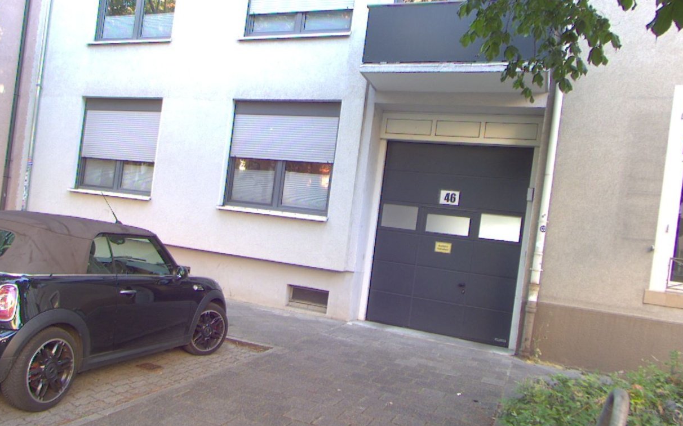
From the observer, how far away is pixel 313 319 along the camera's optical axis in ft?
29.8

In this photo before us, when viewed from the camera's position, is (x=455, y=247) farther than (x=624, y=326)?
Yes

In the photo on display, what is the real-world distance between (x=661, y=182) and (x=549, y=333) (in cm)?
240

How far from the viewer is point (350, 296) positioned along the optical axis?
9.15 meters

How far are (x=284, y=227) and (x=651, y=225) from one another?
5.37 metres

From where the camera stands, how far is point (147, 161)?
10.8m

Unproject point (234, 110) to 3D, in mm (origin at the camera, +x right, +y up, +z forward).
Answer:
(-1966, 1818, 10186)

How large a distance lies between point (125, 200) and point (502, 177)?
7.01 meters

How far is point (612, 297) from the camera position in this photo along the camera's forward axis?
782 cm

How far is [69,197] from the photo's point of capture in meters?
11.3

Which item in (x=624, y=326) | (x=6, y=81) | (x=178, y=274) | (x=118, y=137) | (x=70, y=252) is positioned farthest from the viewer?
(x=6, y=81)

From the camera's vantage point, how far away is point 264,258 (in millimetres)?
9628

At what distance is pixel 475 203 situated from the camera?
30.1 feet

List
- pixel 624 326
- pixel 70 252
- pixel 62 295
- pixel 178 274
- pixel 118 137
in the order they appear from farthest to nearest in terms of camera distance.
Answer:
pixel 118 137 → pixel 624 326 → pixel 178 274 → pixel 70 252 → pixel 62 295

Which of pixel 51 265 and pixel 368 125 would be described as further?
pixel 368 125

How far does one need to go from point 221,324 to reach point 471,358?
3493 mm

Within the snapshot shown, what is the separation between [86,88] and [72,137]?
103 cm

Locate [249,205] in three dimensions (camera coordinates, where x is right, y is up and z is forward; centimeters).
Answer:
(-165, 12, 992)

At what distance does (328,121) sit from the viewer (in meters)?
9.51

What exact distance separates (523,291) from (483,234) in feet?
3.44

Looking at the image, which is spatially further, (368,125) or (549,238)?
(368,125)

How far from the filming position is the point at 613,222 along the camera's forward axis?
7.92 m

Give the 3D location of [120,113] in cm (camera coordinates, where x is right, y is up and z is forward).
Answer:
(-450, 196, 1113)
